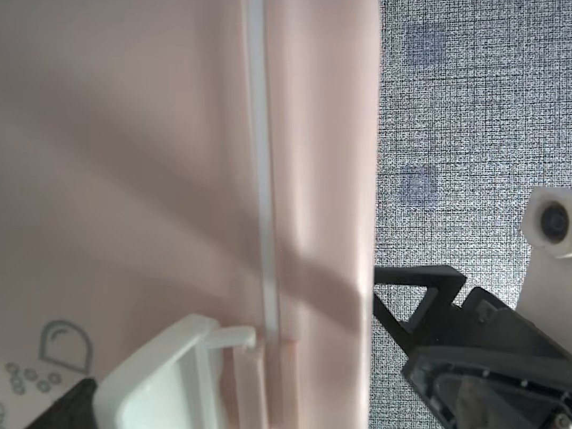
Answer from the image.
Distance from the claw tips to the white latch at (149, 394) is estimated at 3.5cm.
